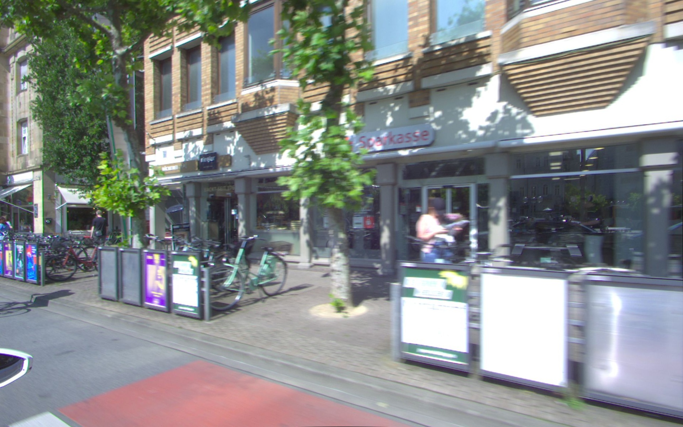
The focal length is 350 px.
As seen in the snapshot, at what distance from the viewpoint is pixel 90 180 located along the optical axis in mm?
17357

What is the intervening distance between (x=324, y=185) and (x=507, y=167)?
4053 mm

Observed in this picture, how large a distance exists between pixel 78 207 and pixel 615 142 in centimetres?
3039

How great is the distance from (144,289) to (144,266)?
0.37 m

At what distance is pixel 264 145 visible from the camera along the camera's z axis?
10.4m

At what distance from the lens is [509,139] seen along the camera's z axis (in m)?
6.93

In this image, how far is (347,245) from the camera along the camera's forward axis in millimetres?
5504

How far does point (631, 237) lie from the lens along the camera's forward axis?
23.6 feet

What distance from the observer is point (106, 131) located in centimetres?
1691

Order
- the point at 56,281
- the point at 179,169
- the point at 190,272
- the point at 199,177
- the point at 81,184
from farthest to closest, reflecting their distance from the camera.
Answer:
the point at 81,184, the point at 179,169, the point at 199,177, the point at 56,281, the point at 190,272

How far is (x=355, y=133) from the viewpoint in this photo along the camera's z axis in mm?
5141

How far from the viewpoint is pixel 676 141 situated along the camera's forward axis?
18.6 ft

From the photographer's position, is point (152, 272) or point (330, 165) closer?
point (330, 165)

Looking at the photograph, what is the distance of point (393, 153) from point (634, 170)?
447 cm

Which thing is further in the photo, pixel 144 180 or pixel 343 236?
pixel 144 180

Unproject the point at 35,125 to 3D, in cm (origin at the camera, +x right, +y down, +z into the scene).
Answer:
(-1775, -527, 2019)

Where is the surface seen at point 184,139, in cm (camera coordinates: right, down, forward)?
(-573, -281, 1268)

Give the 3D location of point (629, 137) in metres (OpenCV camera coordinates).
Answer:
(4.93, -1.35, 5.99)

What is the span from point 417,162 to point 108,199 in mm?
6996

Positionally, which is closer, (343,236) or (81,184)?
(343,236)

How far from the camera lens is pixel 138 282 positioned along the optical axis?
5.95m

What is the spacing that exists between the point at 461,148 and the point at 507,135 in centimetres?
90

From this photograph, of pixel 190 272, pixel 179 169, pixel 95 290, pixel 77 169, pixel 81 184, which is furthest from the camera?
pixel 81 184
